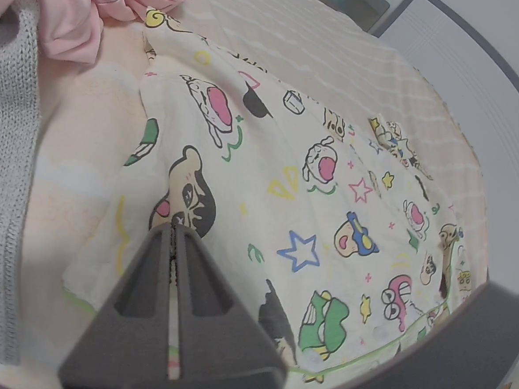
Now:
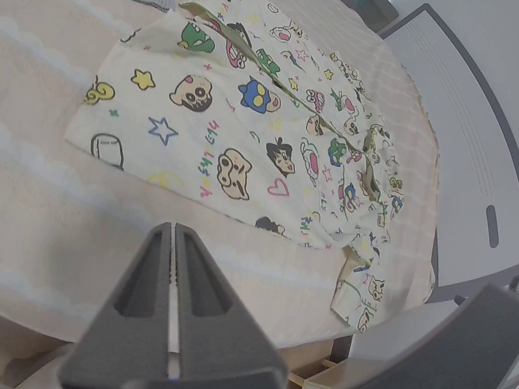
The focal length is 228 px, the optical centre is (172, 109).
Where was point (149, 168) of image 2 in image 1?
out of view
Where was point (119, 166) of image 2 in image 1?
out of view
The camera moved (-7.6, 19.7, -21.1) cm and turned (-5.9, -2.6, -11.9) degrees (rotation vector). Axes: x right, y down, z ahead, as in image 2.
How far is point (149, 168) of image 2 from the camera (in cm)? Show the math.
In image 1: out of view, so can't triangulate
Depth by eye ~ 17.1 cm
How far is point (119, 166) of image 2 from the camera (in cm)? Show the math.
In image 1: out of view, so can't triangulate
Depth by eye ~ 16.1 cm
